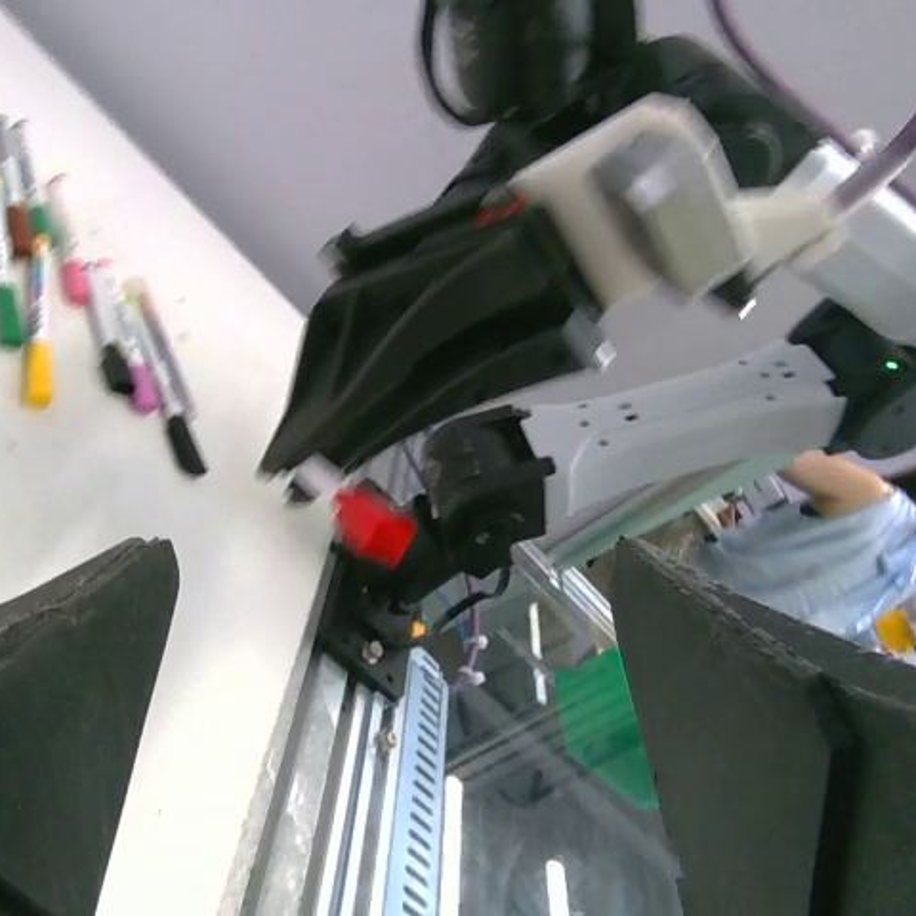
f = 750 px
Align with the yellow cap at (37, 382): left or right?
left
Looking down the gripper's axis, how far ahead of the tips is the red cap at (376, 533)? (Unit: inches)
1.6
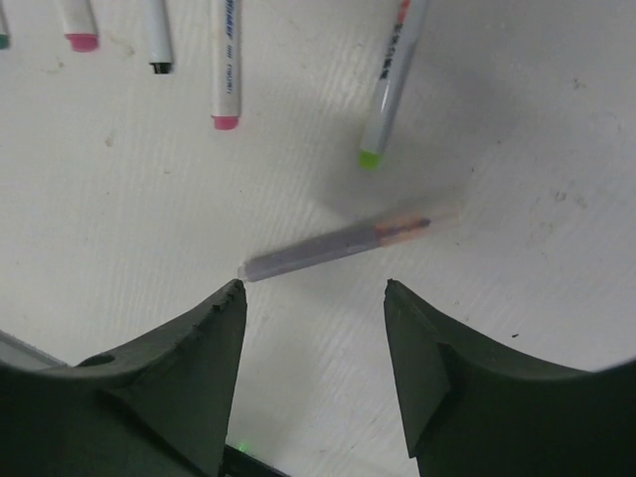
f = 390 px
Align with the white pen at (407, 30): left or right?
right
Looking down the gripper's axis, how far ahead of the tips is the white pen at (407, 30)? (Unit: inches)
3.1
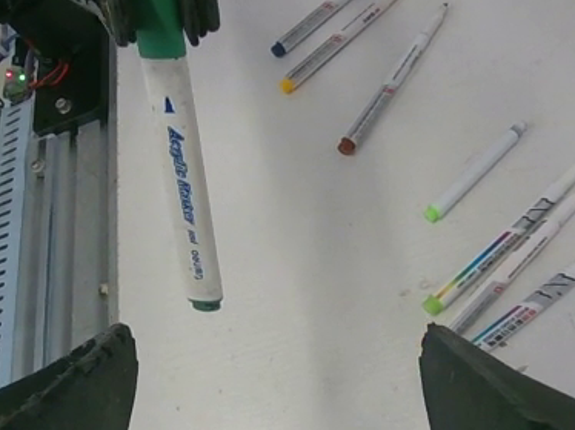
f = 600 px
Align with the pen at (369, 117): left or right?
right
Looking down the gripper's axis, how far ahead of the tips is the pen at (369, 117)? (Unit: inches)
9.6
